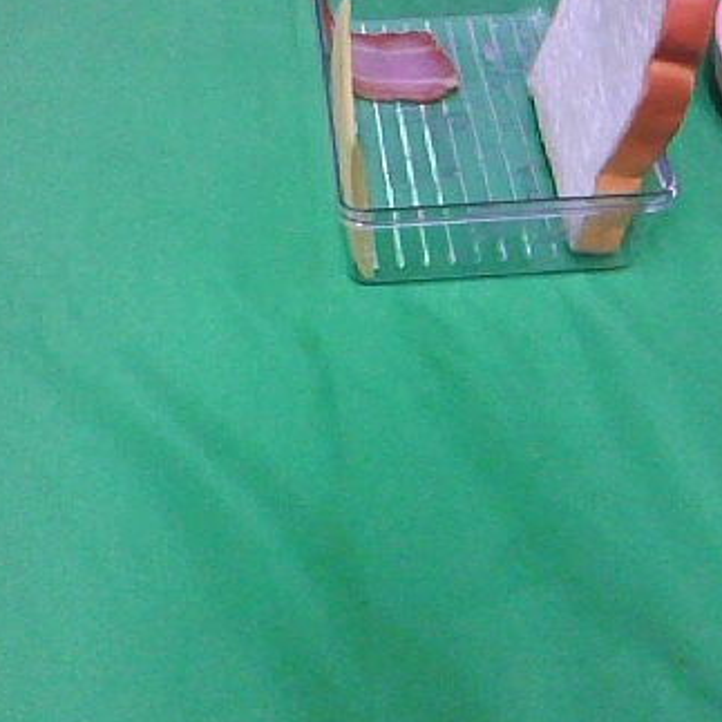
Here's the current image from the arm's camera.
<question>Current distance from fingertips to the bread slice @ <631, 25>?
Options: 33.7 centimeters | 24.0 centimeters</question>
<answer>33.7 centimeters</answer>
